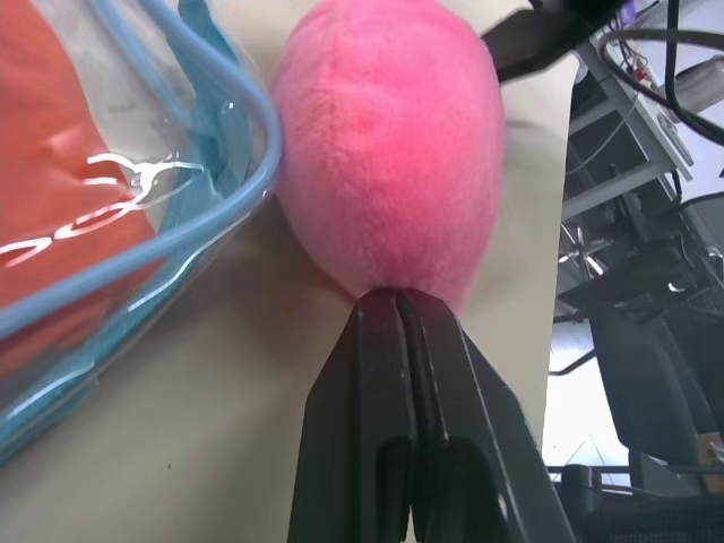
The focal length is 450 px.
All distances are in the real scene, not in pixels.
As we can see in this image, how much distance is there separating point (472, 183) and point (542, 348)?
0.348 feet

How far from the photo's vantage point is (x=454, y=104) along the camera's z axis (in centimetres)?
9.3

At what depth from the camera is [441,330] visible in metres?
0.072

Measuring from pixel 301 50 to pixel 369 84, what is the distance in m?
0.020

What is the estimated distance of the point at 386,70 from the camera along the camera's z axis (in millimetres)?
89

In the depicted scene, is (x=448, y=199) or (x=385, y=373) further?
(x=448, y=199)

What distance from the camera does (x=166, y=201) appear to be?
0.311 feet

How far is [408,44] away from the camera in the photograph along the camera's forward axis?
0.094 metres

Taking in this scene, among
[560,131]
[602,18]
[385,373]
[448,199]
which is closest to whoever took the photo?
[385,373]

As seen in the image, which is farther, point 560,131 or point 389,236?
point 560,131

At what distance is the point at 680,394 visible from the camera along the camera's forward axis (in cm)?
97.9

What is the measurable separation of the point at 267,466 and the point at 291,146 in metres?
0.066

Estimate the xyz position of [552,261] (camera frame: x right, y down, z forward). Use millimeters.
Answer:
(89, -5, 208)

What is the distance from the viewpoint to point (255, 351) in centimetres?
9.8

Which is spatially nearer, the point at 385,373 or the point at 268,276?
the point at 385,373

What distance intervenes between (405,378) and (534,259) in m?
0.154

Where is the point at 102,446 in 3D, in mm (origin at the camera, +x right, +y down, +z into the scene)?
(-46, 31, 78)

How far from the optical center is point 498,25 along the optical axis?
0.603ft

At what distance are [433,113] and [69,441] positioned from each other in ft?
0.295

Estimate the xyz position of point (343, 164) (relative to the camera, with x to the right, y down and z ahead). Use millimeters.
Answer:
(-3, -20, 82)

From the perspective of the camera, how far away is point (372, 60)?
0.089m

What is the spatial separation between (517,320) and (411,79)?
11.0 cm

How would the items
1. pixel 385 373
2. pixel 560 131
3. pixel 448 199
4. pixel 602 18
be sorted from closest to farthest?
pixel 385 373
pixel 448 199
pixel 602 18
pixel 560 131
